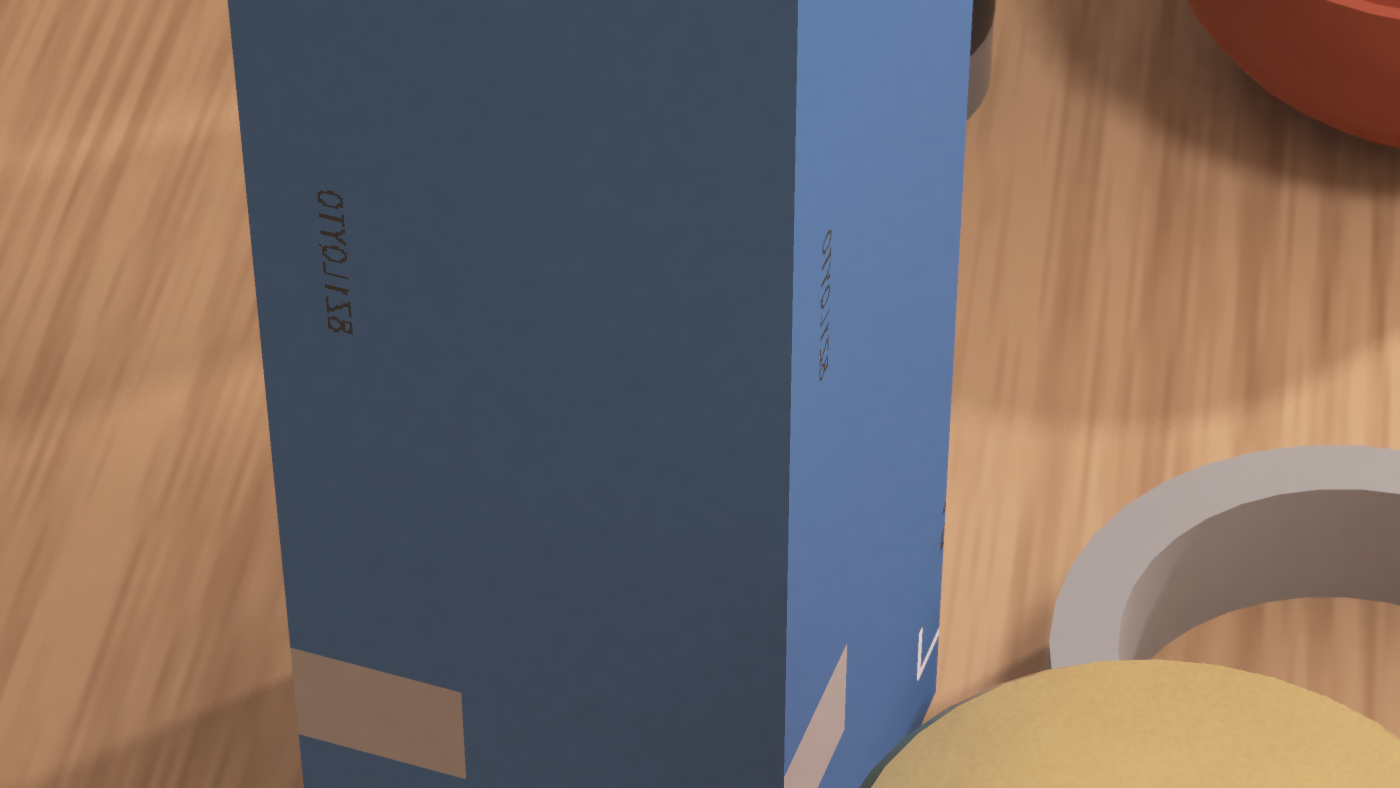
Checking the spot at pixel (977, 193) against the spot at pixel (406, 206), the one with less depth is the spot at pixel (406, 206).
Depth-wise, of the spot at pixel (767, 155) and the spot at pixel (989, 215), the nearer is the spot at pixel (767, 155).
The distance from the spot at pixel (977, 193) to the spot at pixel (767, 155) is 26.0 cm.
